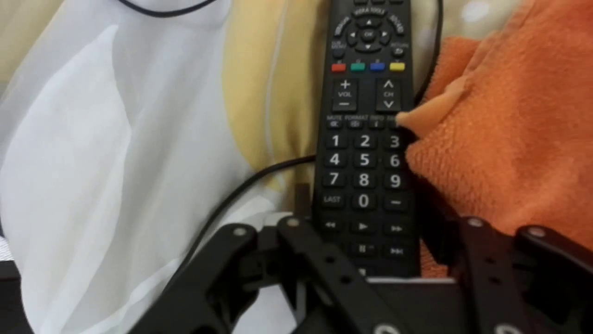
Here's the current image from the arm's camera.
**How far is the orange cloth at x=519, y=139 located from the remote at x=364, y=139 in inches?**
2.6 in

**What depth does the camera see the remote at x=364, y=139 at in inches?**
6.7 in

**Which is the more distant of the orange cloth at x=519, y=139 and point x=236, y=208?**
Point x=236, y=208

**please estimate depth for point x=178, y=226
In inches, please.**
7.4 in

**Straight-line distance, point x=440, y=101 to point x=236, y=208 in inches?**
4.6 in

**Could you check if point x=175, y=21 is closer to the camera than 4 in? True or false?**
False

